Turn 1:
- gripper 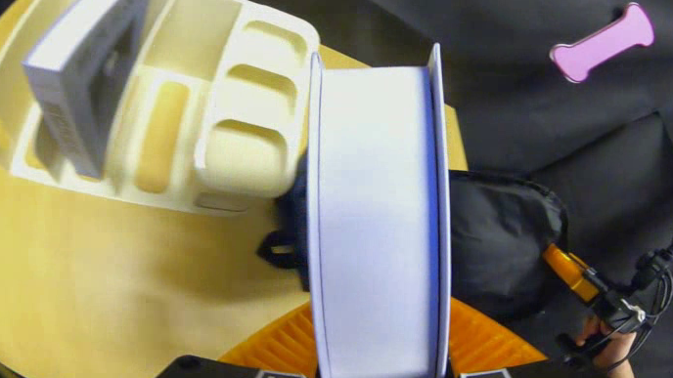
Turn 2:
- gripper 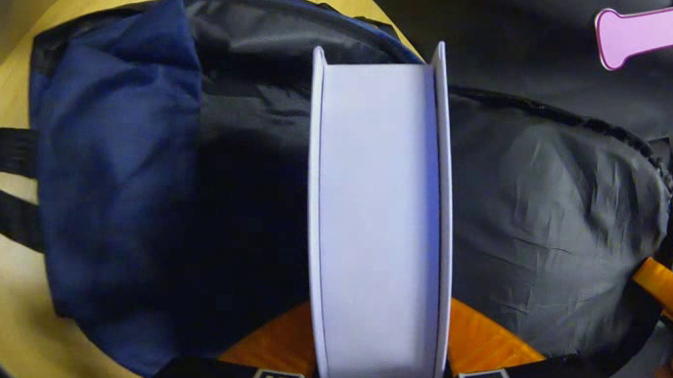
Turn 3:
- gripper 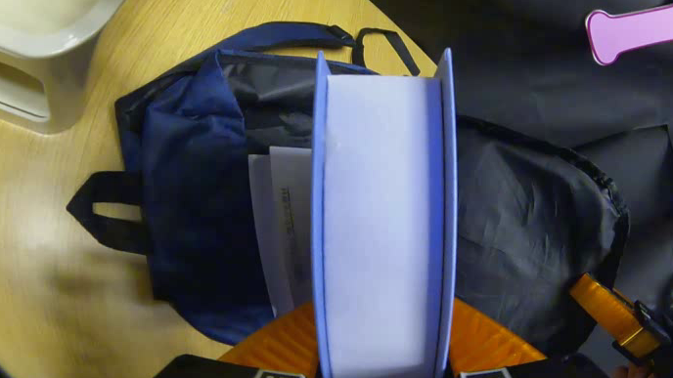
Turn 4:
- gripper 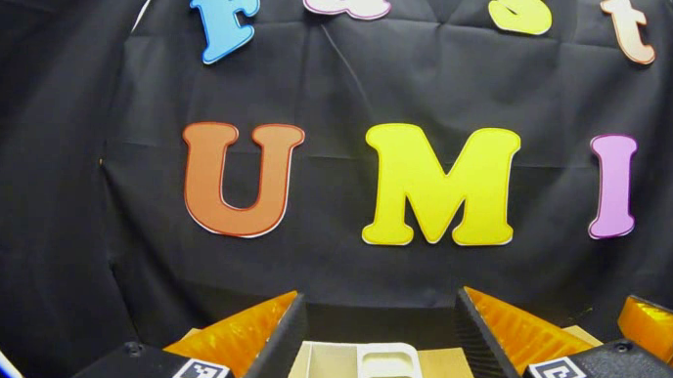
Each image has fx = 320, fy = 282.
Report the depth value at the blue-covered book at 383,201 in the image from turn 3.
~9 cm
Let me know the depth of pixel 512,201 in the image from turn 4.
~59 cm
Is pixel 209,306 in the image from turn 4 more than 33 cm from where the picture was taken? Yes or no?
Yes
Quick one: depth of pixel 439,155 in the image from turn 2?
~9 cm
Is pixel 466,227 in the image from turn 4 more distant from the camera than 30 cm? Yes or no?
Yes
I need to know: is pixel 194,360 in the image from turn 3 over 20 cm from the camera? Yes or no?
No
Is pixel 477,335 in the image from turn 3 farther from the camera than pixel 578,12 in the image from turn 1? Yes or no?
No
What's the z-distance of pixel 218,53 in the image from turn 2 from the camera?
~15 cm
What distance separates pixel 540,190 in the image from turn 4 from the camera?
~58 cm
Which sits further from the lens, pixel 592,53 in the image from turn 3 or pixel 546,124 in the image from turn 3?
Pixel 546,124 in the image from turn 3
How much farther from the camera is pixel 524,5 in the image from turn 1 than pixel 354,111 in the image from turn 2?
30 cm
